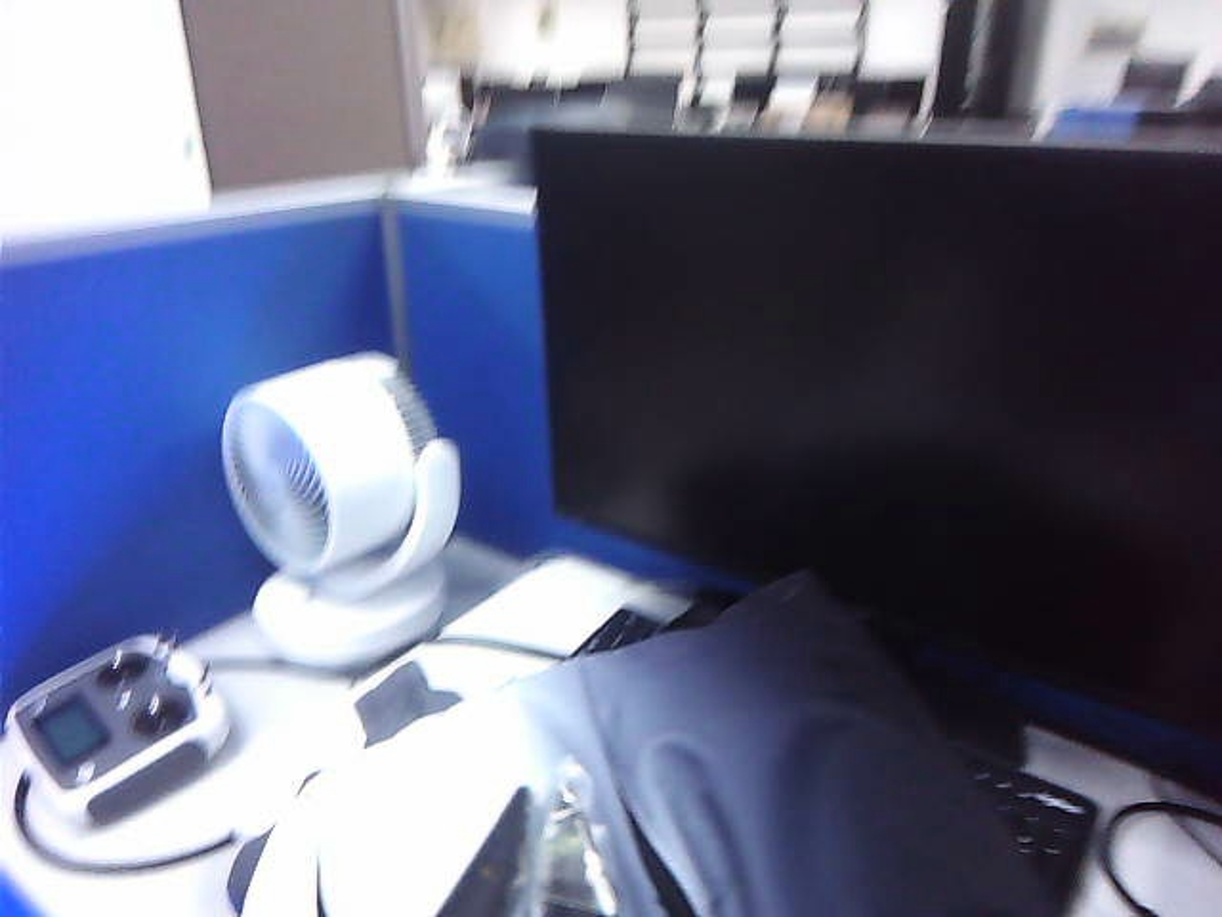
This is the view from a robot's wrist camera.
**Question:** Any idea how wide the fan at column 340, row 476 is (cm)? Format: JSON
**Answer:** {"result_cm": 23.3}

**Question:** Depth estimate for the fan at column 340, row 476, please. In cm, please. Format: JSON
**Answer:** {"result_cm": 83.7}

